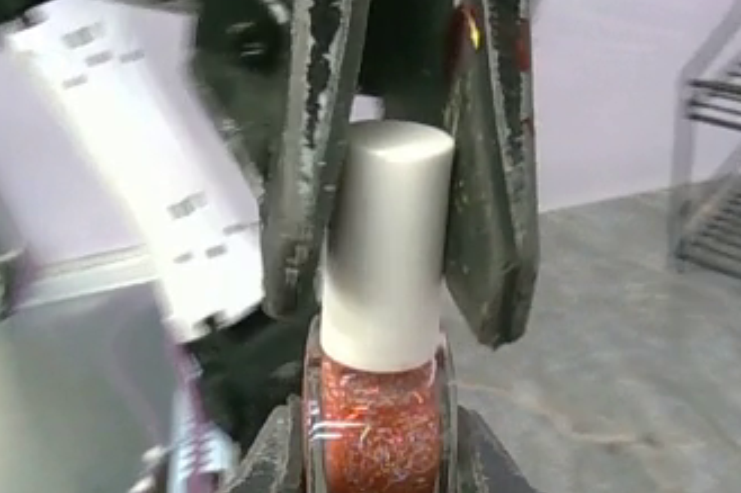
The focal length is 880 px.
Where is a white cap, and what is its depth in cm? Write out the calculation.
Location: (381, 305)
Endpoints: (375, 372), (395, 121)
Apparent span = √((395 - 375)² + (372 - 121)²) = 252 px
Actual span ≈ 3.2 cm
Distance = focal length × actual span / apparent span = 880 × 3.2 / 252 = 11.2 cm
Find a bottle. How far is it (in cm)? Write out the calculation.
Location: (381, 431)
Endpoints: (305, 363), (451, 363)
Apparent span = 451 - 305 = 146 px
Actual span ≈ 2.0 cm
Distance = focal length × actual span / apparent span = 880 × 2.0 / 146 = 12.1 cm
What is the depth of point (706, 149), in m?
0.84
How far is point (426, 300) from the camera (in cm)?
11.1
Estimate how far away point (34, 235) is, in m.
0.81
